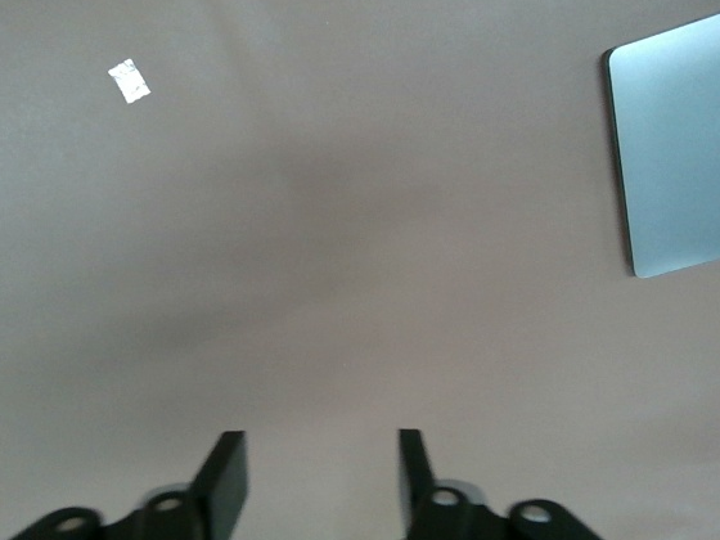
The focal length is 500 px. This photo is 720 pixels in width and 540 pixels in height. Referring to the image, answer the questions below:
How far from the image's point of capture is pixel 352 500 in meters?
0.595

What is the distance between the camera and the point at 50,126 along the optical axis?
42.5 cm

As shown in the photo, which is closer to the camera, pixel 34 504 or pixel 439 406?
pixel 439 406

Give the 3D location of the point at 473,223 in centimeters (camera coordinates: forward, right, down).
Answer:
(45.7, 10.4, -4.3)

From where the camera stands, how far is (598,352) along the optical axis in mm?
511

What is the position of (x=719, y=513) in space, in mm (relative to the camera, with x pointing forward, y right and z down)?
(599, 430, 291)

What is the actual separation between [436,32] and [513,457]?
0.451m

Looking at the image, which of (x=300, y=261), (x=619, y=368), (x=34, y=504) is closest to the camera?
(x=300, y=261)

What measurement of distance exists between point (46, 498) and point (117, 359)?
0.238 metres

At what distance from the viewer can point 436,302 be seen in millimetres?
489

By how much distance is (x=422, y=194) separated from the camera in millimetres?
447

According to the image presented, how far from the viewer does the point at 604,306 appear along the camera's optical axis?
489 mm

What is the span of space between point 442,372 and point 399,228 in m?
0.165

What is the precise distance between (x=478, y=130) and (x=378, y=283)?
0.166m

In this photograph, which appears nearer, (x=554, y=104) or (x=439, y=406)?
(x=554, y=104)

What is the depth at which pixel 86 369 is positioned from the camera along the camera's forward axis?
52.5 centimetres

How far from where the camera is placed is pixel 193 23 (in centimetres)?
39.3
